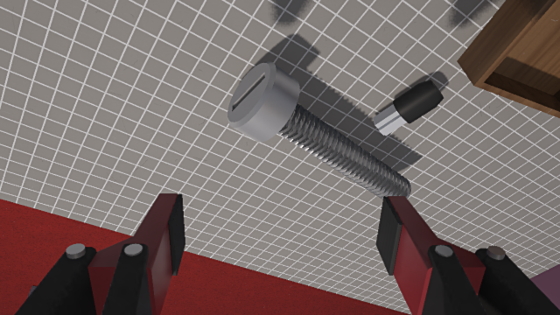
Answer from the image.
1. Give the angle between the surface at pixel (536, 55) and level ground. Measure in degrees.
0 deg
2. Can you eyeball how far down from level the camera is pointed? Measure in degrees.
45 deg
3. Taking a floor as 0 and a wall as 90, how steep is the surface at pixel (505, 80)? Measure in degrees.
89 deg
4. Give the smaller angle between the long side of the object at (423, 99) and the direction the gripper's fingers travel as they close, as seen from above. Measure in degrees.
46 deg
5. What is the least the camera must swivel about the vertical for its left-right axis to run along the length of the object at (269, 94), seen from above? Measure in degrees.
42 deg
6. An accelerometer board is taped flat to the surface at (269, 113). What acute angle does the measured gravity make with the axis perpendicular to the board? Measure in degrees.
21 deg
